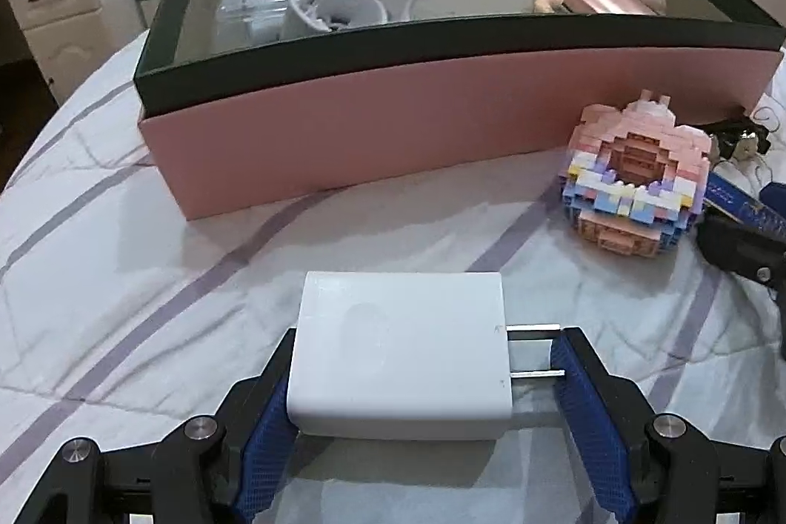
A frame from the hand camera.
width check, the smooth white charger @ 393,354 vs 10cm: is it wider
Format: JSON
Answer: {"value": false}
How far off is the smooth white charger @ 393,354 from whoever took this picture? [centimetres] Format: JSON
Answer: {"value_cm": 9.6}
